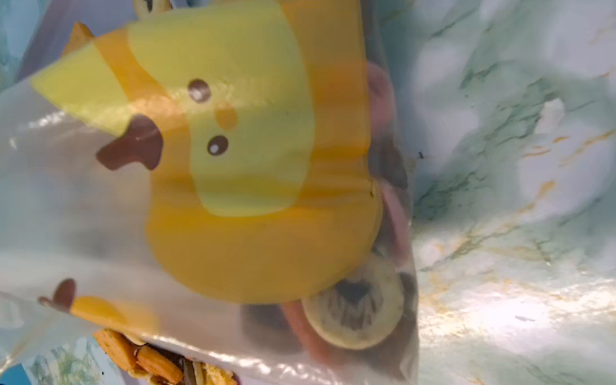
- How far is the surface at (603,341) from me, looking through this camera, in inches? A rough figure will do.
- 5 in
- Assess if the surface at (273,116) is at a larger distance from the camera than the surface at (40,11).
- nope
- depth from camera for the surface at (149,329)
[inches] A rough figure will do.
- 4 in
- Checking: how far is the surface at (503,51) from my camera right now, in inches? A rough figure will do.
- 5 in
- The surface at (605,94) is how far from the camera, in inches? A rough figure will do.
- 4 in
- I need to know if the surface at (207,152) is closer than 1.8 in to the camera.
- nope
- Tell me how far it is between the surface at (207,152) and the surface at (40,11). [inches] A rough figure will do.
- 10 in
